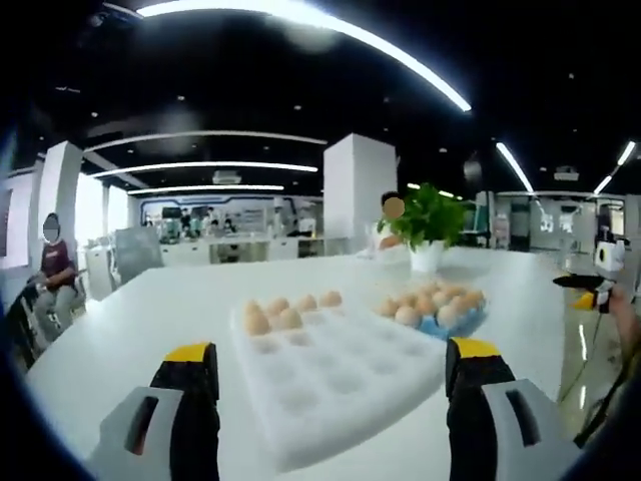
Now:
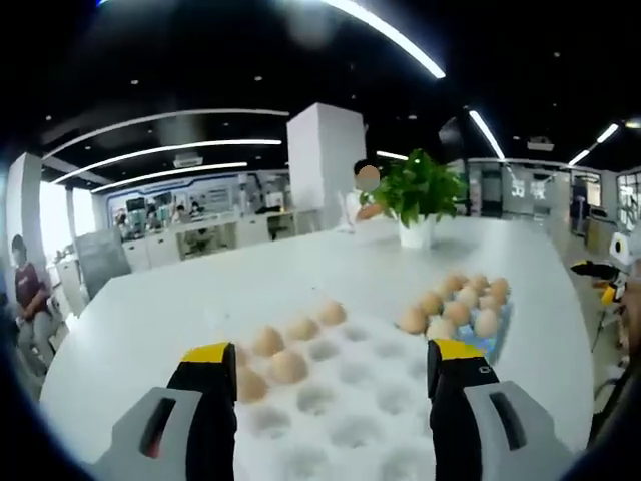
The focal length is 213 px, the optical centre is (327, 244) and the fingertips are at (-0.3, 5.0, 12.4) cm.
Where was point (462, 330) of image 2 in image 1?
[425, 318]
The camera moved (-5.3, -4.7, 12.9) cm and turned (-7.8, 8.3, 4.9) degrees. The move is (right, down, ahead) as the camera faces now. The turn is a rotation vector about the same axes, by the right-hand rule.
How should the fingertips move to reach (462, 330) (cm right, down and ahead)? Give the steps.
Same point in image 1: (425, 318)
Lens distortion: too large to triangulate
Estimated depth ≈ 21.9 cm
Right of the camera ≈ 17.5 cm
Down from the camera ≈ 11.0 cm
Offset = (right, down, depth) - fingertips = (17.5, 11.0, 21.9) - (-0.3, 5.0, 12.4) = (17.8, 6.0, 9.5) cm
Between the fingers? no
